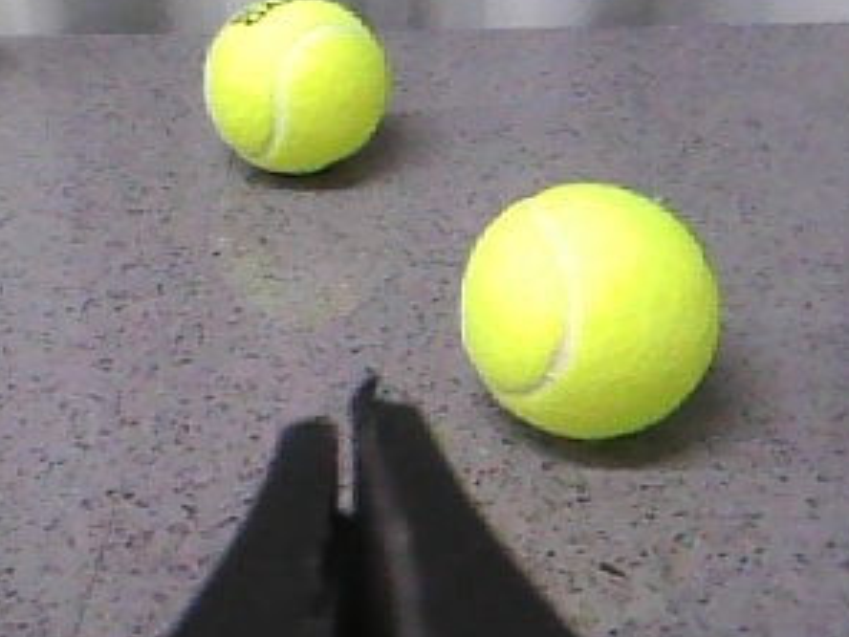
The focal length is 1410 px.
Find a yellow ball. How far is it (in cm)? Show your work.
Location: (296, 70)
Endpoints: (233, 19), (360, 147)
Apparent size = √((360 - 233)² + (147 - 19)²) = 180 px
True size ≈ 6.7 cm
Distance from the camera = focal length · true size / apparent size = 1410 · 6.7 / 180 = 52.5 cm
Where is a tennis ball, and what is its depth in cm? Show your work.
Location: (589, 294)
Endpoints: (463, 311), (718, 311)
Apparent size = 718 - 463 = 255 px
True size ≈ 6.5 cm
Distance from the camera = focal length · true size / apparent size = 1410 · 6.5 / 255 = 35.9 cm
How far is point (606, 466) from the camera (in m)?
0.370
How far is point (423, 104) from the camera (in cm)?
59.8
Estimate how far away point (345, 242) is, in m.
0.488
